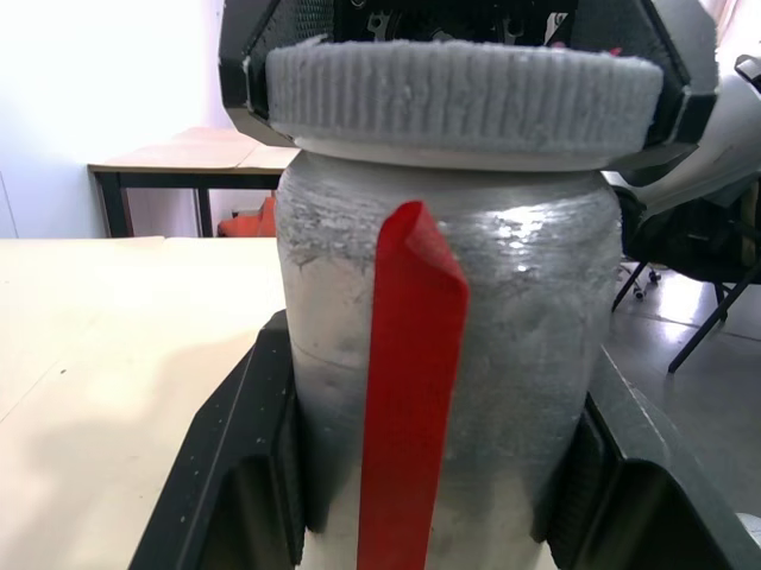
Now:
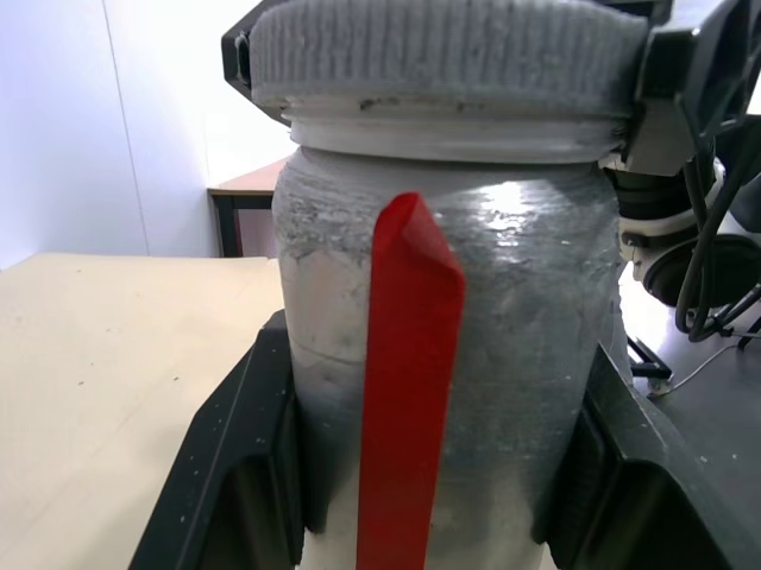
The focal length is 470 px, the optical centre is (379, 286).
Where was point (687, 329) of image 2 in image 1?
hidden
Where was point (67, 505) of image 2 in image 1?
out of view
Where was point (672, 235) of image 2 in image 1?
hidden
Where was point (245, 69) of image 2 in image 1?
on the gripper
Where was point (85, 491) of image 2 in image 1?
out of view
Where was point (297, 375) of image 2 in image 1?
on the gripper
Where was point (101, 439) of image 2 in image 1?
out of view
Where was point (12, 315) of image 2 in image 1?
out of view
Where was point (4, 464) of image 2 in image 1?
out of view
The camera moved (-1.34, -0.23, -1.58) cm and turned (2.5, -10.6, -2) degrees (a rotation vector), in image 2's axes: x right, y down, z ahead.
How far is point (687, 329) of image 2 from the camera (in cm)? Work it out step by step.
Match in image 1: hidden, so can't triangulate
Estimated depth ~ 29.3 cm
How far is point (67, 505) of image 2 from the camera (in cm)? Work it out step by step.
Match in image 1: out of view, so can't triangulate
Estimated depth ~ 27.0 cm
